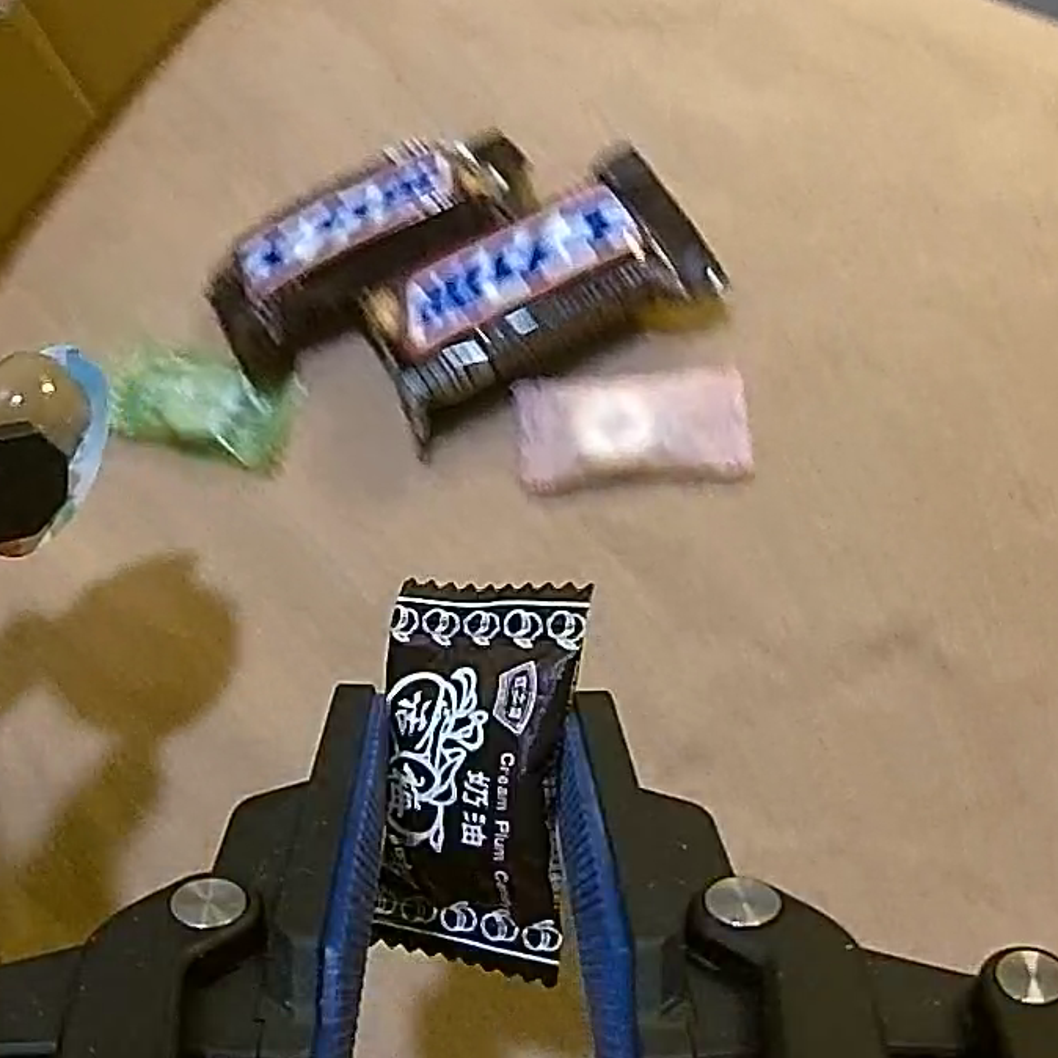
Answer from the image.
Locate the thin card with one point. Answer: Not in this picture
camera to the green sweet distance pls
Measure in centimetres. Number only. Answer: 21.8
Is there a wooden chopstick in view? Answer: Nope
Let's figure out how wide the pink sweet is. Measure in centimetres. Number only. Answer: 2.2
